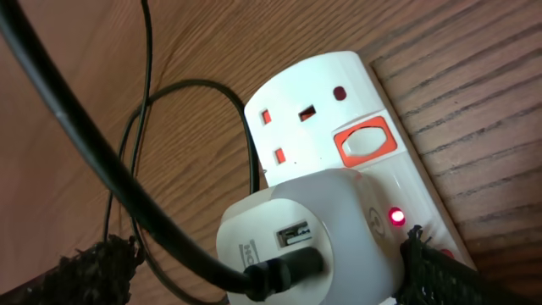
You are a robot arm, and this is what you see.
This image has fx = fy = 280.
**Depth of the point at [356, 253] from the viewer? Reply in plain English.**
79 millimetres, roughly.

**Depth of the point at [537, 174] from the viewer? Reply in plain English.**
97 millimetres, roughly.

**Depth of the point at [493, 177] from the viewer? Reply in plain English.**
104 millimetres, roughly.

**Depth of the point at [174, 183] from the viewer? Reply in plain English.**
238 millimetres, roughly.

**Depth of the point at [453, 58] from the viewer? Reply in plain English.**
114 millimetres, roughly.

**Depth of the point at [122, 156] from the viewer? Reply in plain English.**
302 millimetres, roughly.

